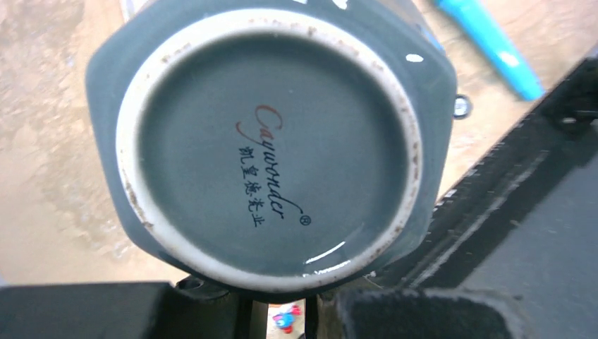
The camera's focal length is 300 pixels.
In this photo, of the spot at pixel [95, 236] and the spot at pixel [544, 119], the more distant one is the spot at pixel [544, 119].
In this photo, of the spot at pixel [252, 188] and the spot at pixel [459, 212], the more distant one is the spot at pixel [459, 212].
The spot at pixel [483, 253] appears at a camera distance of 45.1 centimeters.
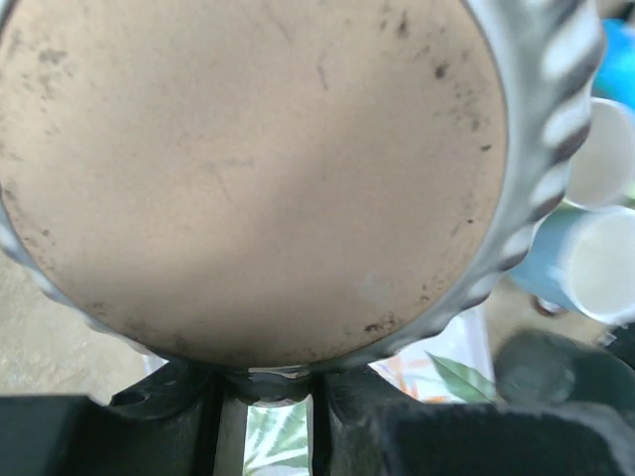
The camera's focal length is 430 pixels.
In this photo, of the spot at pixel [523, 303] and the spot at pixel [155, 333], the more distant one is the spot at pixel [523, 303].
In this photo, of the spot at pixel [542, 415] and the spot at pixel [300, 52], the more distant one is the spot at pixel [300, 52].
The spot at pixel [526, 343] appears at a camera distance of 40.3 centimeters.
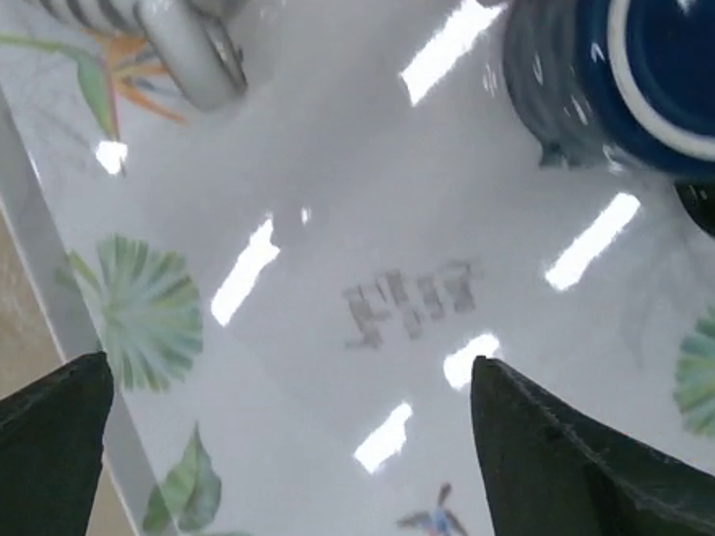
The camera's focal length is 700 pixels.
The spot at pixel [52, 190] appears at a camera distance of 28.7 centimeters.
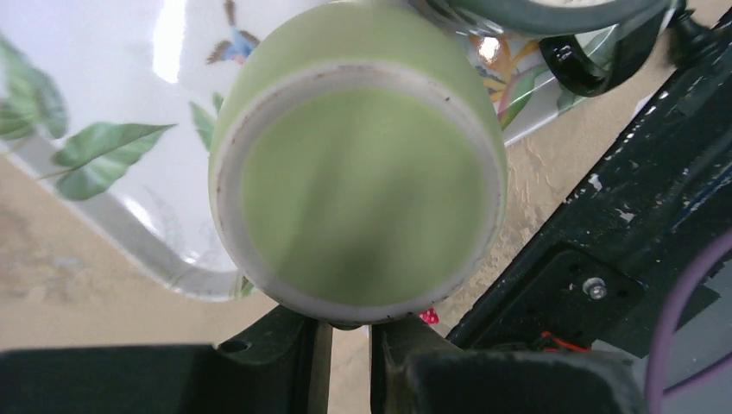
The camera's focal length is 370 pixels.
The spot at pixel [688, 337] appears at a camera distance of 25.2 centimeters.
